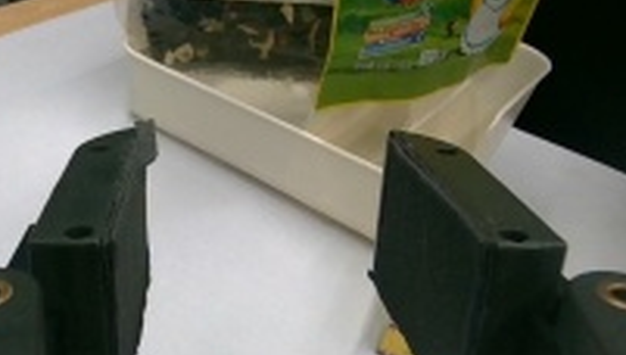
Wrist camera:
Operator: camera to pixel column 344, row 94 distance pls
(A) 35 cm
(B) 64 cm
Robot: A
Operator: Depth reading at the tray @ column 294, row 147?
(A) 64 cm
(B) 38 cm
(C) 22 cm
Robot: B
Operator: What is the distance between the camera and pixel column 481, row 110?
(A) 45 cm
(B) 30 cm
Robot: A
